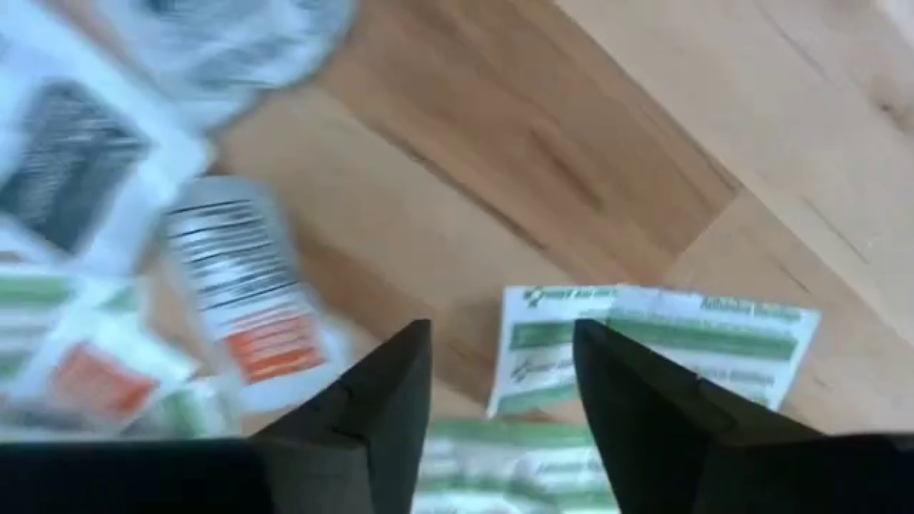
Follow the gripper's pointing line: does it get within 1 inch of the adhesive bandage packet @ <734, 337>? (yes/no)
No

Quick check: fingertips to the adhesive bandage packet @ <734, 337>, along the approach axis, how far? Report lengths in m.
0.02 metres

